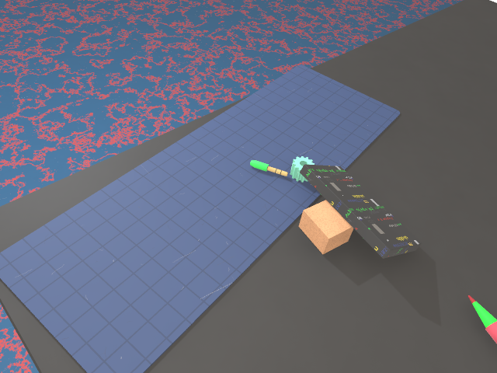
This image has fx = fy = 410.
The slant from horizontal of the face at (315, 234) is 90°.
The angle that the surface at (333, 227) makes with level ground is 0°.
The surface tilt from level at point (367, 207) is 26°.
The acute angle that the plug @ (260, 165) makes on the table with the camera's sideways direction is 21°.
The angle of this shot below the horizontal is 46°.
